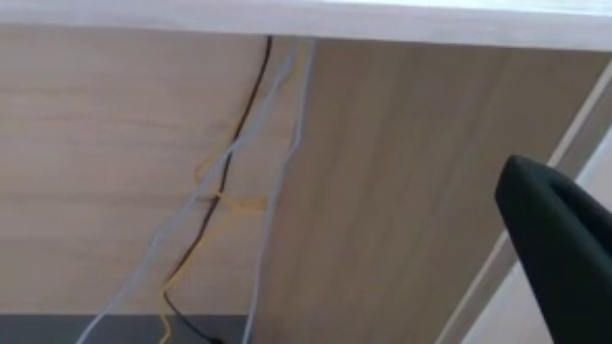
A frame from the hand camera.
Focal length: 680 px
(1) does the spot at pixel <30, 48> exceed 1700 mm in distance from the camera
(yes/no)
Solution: No.
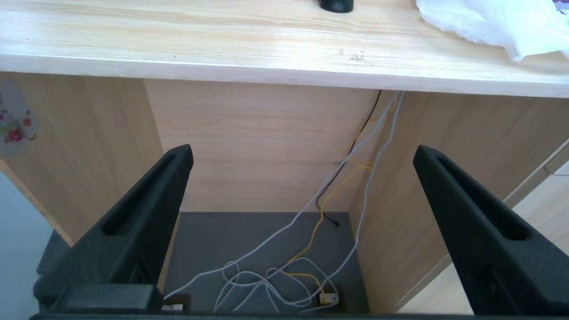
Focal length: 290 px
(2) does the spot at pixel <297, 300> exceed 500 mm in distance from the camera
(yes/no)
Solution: Yes.
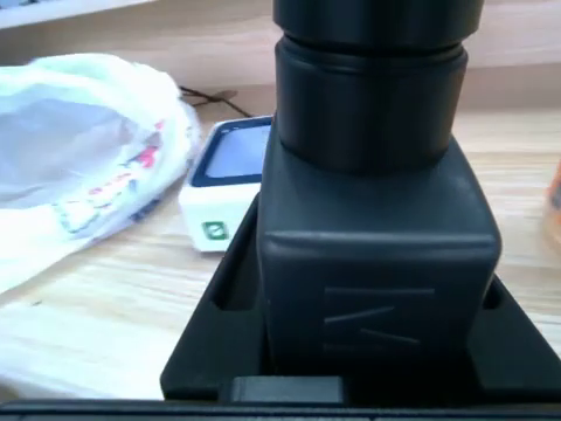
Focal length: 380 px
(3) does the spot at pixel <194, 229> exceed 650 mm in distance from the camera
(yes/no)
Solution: No.
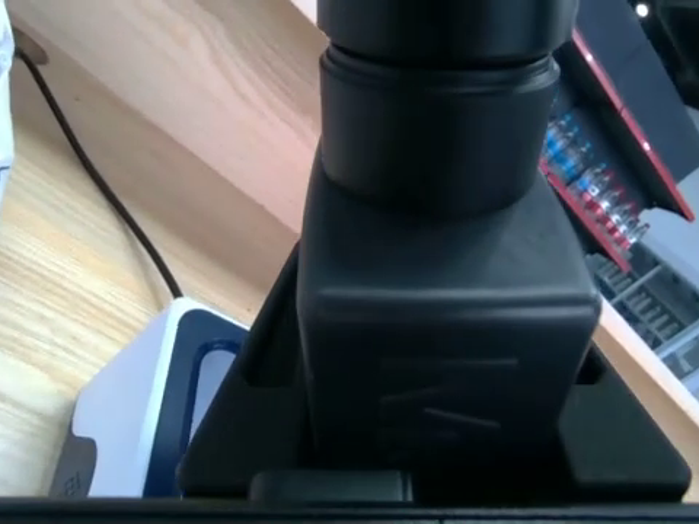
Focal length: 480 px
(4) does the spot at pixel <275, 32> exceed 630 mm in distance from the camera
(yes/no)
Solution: No.
